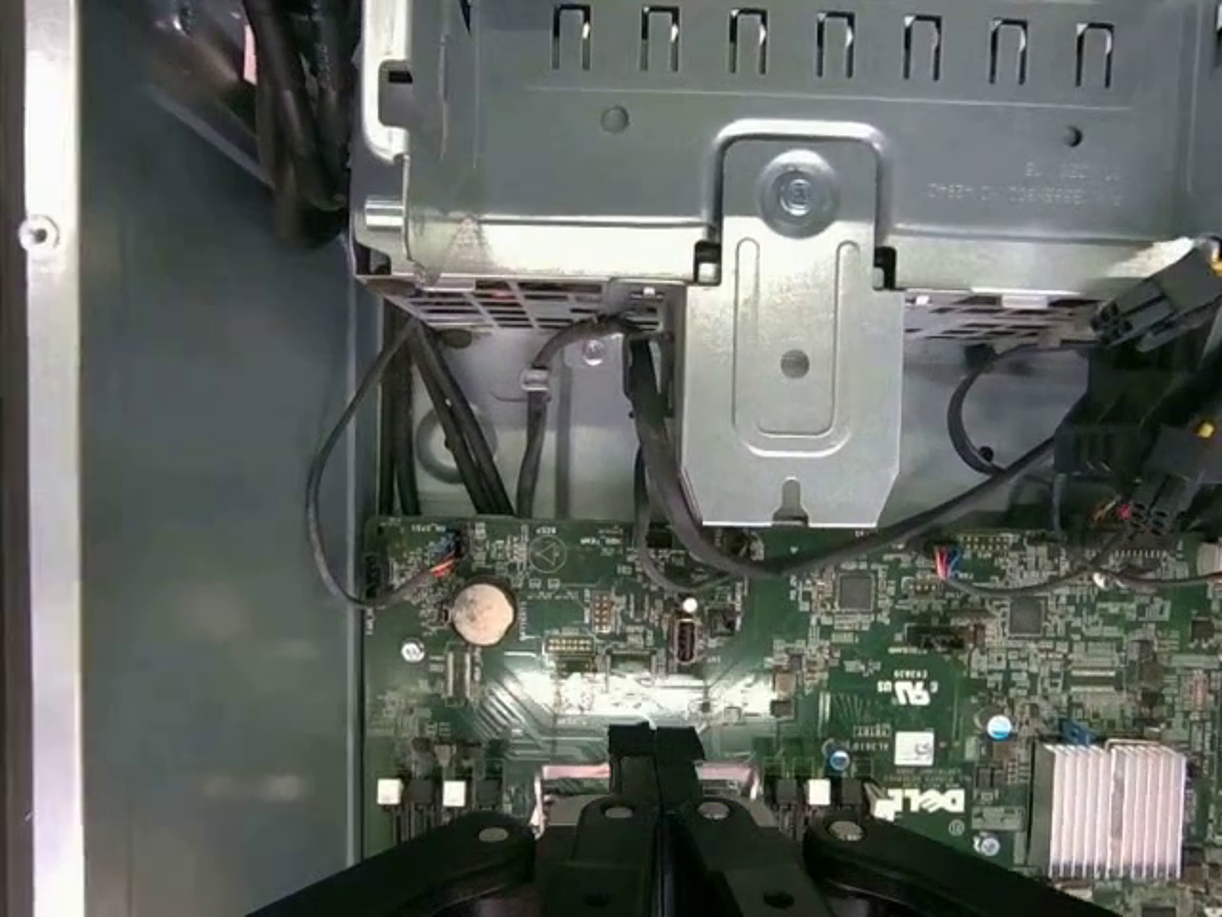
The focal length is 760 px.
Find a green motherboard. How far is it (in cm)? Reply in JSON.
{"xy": [863, 669], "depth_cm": 25.6}
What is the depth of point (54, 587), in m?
0.100
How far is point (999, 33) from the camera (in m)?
0.164
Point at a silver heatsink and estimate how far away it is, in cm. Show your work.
Pixel: (1110, 803)
Edge pixels: (1034, 809), (1183, 812)
Size in the image = sqrt((1183 - 1034)^2 + (812 - 809)^2) = 149 px
Actual size ≈ 4.9 cm
Distance from the camera = focal length * actual size / size in the image = 760 * 4.9 / 149 = 25.0 cm
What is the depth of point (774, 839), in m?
0.105
